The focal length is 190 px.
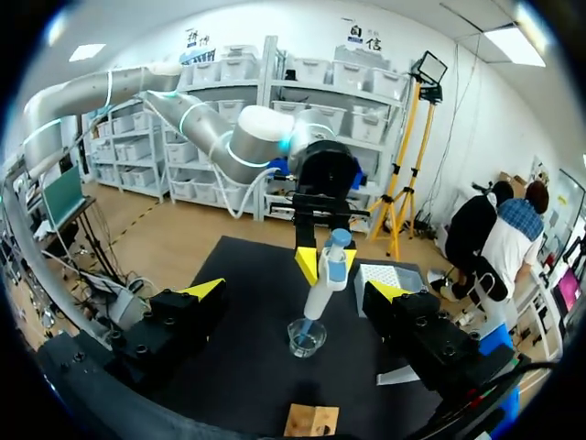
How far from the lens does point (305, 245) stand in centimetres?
20.6

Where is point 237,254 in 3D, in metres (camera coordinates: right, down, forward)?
(-0.178, 0.120, 0.555)

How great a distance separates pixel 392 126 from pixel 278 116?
1.725 metres

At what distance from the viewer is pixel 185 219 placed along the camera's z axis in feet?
6.132

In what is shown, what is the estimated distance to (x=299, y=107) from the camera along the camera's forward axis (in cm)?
139.7

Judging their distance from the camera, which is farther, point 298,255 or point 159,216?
point 159,216

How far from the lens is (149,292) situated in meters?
1.060

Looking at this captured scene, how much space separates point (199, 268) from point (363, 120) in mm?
1763

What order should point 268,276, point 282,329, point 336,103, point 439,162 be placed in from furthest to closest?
1. point 439,162
2. point 336,103
3. point 268,276
4. point 282,329

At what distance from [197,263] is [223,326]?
1.256m

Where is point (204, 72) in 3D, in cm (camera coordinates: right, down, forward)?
(-87.4, -134.1, 131.0)

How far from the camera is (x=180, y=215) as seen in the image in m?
1.912

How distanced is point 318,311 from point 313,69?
168.0 centimetres

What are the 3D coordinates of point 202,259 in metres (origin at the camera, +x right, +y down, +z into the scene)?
(-0.787, 0.379, 1.454)

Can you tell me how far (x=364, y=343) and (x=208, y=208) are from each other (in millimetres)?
2126

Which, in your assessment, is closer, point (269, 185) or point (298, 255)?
point (298, 255)

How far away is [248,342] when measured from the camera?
0.334 meters

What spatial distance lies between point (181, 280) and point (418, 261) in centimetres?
223.4

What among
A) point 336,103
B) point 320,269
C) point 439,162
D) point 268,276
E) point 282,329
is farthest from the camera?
point 439,162

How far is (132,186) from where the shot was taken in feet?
7.042

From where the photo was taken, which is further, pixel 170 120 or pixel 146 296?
pixel 146 296

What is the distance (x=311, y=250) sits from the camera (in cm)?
20.2

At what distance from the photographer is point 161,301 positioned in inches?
2.49
